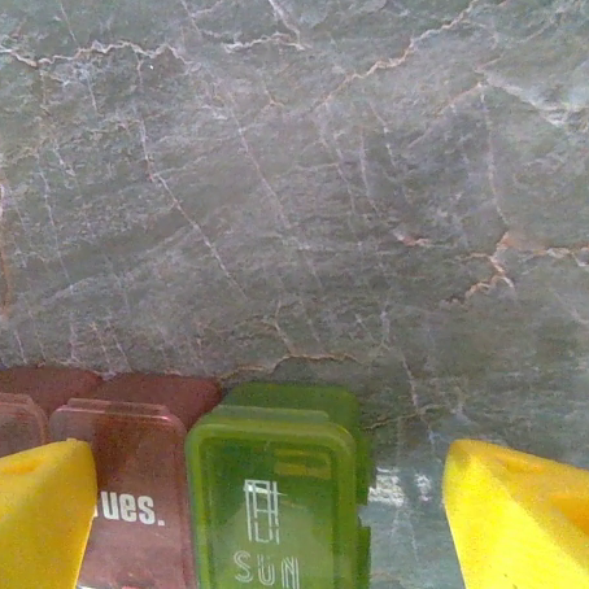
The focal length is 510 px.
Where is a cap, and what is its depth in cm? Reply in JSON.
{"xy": [279, 458], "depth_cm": 8.4}
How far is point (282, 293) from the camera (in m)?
0.103
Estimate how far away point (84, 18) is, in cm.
10.3
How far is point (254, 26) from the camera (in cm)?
9.5
